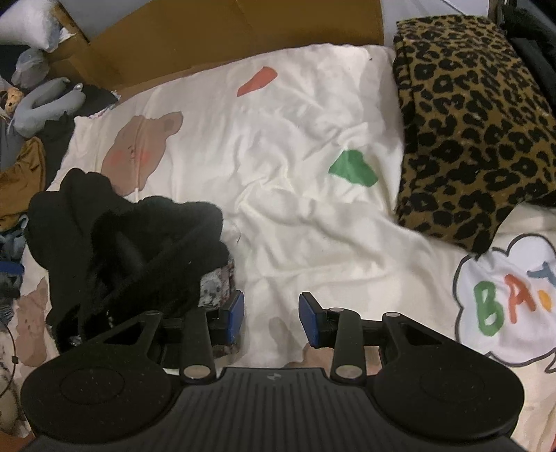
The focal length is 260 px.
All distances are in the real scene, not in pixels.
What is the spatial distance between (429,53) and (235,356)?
1.208 ft

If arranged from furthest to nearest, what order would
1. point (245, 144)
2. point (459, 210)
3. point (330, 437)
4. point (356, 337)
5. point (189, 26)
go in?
point (189, 26) > point (245, 144) > point (459, 210) > point (356, 337) > point (330, 437)

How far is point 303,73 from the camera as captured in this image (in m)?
0.346

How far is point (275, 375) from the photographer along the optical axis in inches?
2.18

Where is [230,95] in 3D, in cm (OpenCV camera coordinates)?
(-7.7, -23.5, 38.0)

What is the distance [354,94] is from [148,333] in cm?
34.9

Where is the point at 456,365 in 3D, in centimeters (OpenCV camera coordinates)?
(4.8, 3.5, 4.9)

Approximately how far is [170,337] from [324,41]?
0.508 m

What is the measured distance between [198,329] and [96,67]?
94.0 centimetres

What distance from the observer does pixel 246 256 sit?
0.254 m

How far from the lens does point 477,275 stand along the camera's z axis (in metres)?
0.169

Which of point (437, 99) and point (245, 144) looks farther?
point (245, 144)

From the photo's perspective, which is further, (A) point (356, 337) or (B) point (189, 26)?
(B) point (189, 26)

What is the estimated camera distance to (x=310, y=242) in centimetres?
23.5

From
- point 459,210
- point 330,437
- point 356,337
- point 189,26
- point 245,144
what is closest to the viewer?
point 330,437

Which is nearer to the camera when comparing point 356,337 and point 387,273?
point 356,337

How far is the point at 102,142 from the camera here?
46.8 centimetres

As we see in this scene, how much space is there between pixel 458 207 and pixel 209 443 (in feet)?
0.747

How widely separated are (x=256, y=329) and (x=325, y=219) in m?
0.116

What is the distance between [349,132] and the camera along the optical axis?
0.881 feet

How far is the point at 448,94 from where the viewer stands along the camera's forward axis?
17.6cm

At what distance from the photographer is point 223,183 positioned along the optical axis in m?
0.303

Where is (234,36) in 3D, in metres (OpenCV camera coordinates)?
(-0.088, -0.415, 0.411)
